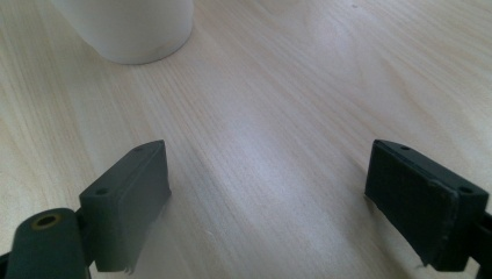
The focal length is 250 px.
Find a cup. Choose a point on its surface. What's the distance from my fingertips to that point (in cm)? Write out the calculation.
Where the fingertips would meet: at (265, 154), depth ≈ 11.2 cm
Cup: at (130, 27), depth ≈ 11.8 cm
Ahead = object depth − fingertip depth = 11.8 − 11.2 = 0.6 cm
Right of the fingertips ≈ -6.3 cm
Down from the fingertips ≈ -5.9 cm
Distance = √(ahead² + right² + down²) = √(0.6² + (-6.3)² + (-5.9)²) = 8.7 cm
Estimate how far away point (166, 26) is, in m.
0.13
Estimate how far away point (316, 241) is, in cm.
9.8
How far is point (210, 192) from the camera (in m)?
0.11
